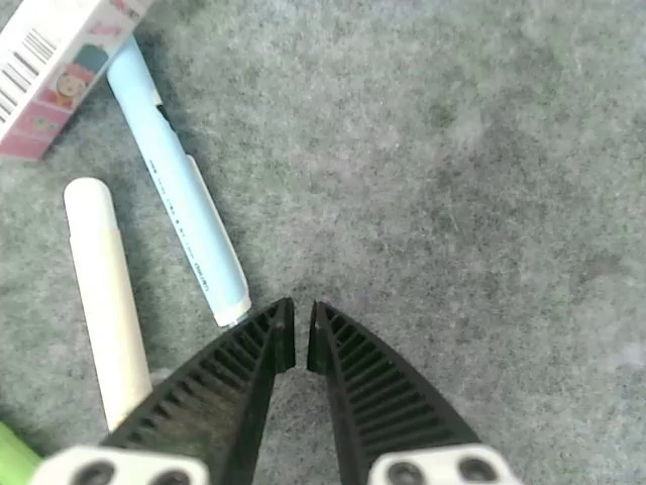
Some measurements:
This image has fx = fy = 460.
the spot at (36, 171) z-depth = 12.7 cm
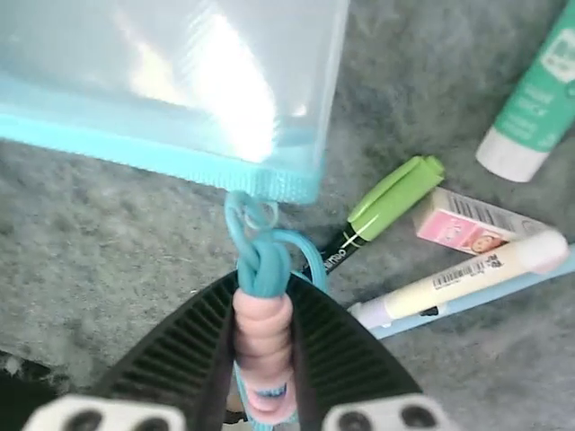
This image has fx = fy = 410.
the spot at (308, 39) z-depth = 13.3 cm
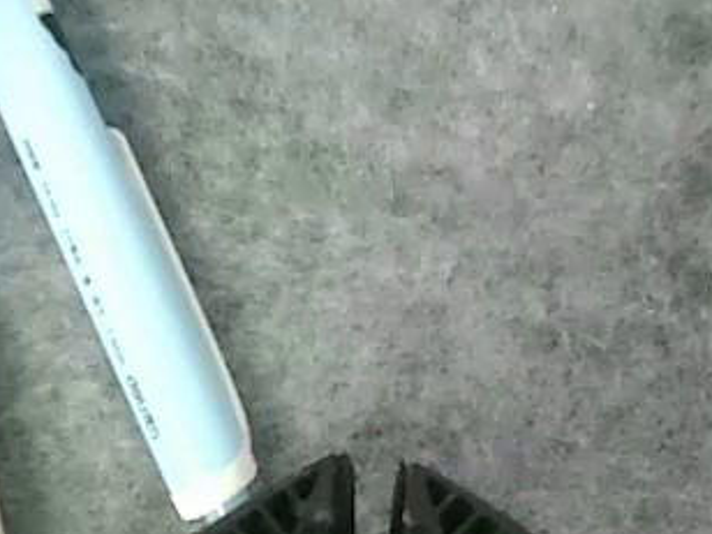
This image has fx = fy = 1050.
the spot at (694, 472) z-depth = 13.7 cm
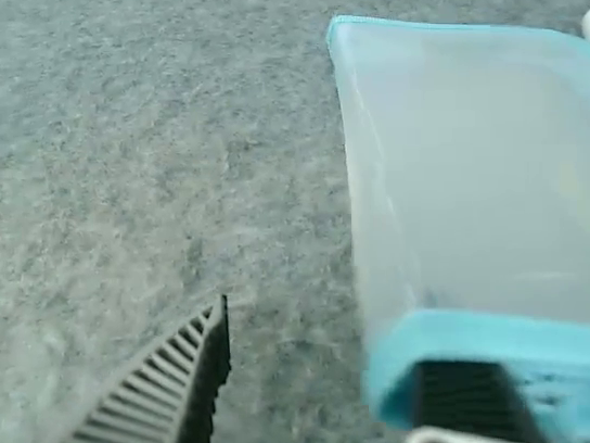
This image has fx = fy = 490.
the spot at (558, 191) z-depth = 17.3 cm
